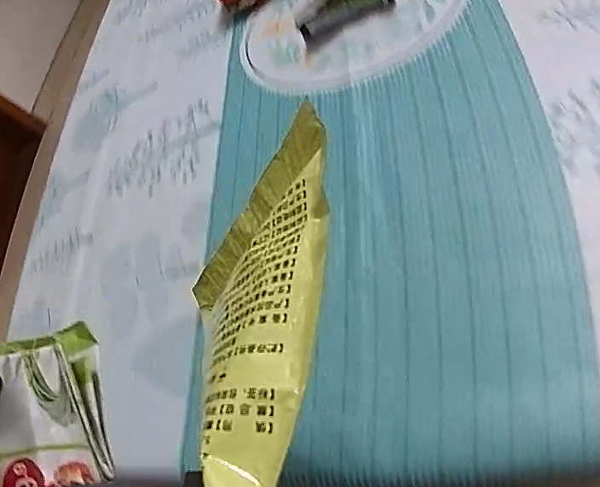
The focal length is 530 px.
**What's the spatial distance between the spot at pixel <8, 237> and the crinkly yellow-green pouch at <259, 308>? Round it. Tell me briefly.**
About 2.22 meters, straight-line.

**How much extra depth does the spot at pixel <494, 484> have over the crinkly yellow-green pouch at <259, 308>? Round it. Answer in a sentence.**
I'd say 0.08 meters.

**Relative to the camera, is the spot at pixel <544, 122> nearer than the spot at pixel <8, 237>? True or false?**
True

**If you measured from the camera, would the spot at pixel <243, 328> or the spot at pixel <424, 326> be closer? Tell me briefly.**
Going with the spot at pixel <243, 328>.

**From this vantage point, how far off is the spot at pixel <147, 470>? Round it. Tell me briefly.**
Close to 0.29 meters.

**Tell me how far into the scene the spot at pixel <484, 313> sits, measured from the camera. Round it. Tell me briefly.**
0.24 meters.

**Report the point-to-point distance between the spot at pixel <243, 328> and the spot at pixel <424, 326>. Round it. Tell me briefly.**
0.15 meters

